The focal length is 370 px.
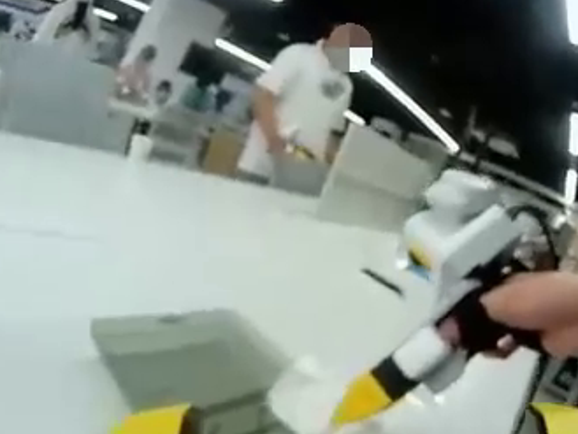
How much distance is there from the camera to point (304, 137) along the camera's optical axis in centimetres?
170.9

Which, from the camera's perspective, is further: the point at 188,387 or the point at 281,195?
the point at 281,195

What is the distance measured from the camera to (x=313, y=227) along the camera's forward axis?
1176 mm

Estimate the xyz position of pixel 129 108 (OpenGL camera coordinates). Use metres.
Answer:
(-1.347, 0.903, -2.811)

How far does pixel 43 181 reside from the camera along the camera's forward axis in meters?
0.62

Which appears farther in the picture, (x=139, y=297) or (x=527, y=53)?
(x=527, y=53)

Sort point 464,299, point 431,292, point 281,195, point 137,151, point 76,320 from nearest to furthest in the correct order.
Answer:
1. point 464,299
2. point 76,320
3. point 431,292
4. point 137,151
5. point 281,195

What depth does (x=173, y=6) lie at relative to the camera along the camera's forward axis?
13.744ft

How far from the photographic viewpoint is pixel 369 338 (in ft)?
1.77

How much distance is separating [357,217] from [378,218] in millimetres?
168

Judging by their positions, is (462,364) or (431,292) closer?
(462,364)

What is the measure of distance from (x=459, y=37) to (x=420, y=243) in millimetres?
4025

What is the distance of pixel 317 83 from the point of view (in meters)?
1.67

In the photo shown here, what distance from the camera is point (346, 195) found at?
1375 mm

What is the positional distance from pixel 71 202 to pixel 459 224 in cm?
61.6

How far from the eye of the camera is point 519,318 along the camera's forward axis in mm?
192

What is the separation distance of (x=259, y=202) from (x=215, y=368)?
916mm

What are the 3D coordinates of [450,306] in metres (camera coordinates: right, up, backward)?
(0.098, -0.055, -0.209)

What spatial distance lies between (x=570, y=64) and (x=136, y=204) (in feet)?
12.30

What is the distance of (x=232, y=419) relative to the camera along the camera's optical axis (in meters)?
0.25

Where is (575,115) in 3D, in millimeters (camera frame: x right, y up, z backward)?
(3174, 1273, -3231)

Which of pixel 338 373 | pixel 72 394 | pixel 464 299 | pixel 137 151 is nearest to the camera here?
pixel 464 299

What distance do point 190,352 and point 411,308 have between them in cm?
55.7
